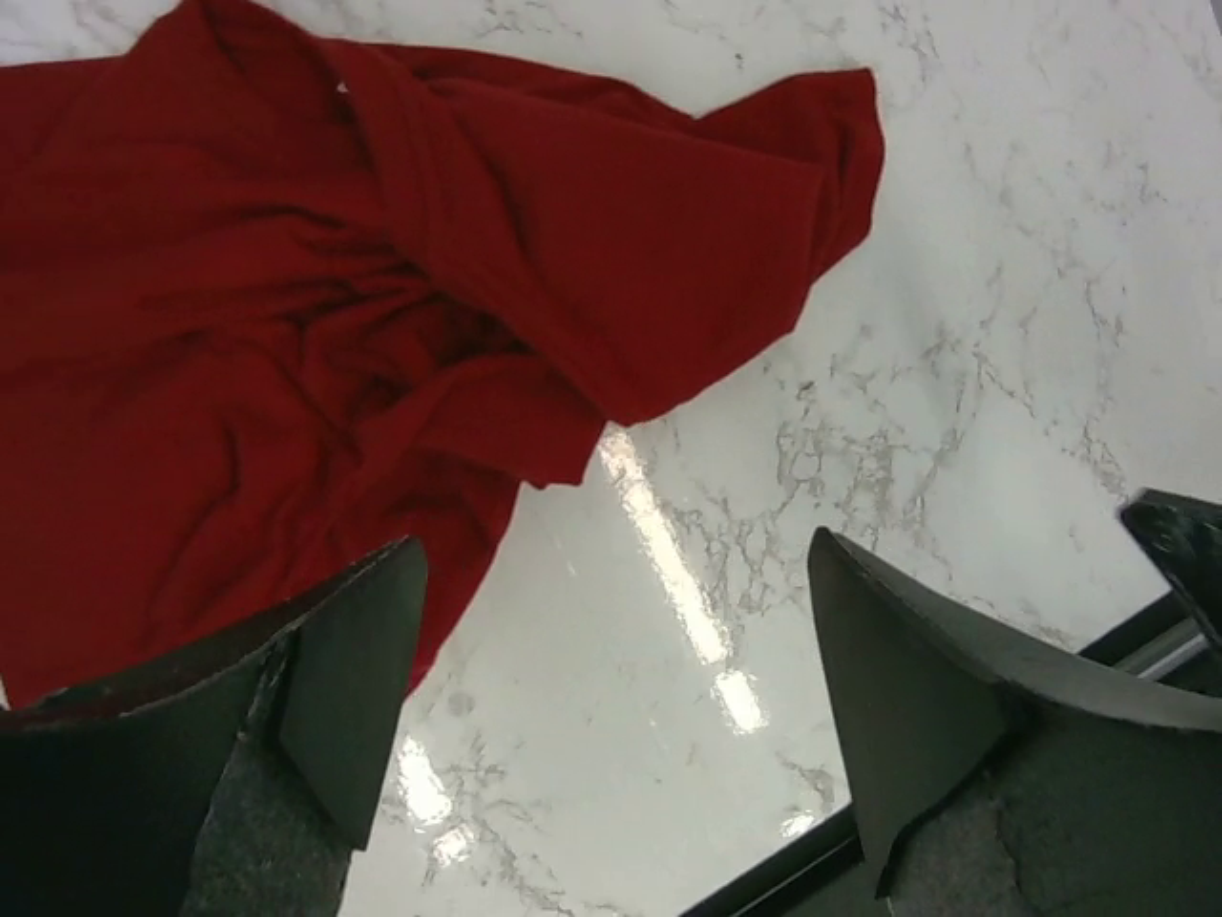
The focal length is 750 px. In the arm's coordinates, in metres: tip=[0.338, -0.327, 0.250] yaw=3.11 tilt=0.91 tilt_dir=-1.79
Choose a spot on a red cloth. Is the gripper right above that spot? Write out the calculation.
Red cloth: pixel (337, 291)
Where the gripper would land: (517, 505)
Gap right in the picture ≈ -0.081 m
Gap up in the picture ≈ 0.098 m
Picture right, in the arm's axes = (cos(yaw), sin(yaw)) = (cos(3.11), sin(3.11)) = (-1.000, 0.032)
Picture up, in the arm's axes = (-sin(yaw), cos(yaw)) = (-0.032, -1.000)
Move = gap right × picture right + gap up × picture up = -0.081 × (-1.000, 0.032) + 0.098 × (-0.032, -1.000) = (0.078, -0.101) m
Goal = tip + move = (0.338, -0.327) + (0.078, -0.101) = (0.416, -0.428) m
Distance to move = √(0.078² + (-0.101)²) = 0.128 m
Lined up (within 0.02 m)? 0.128 ≥ 0.02, so no
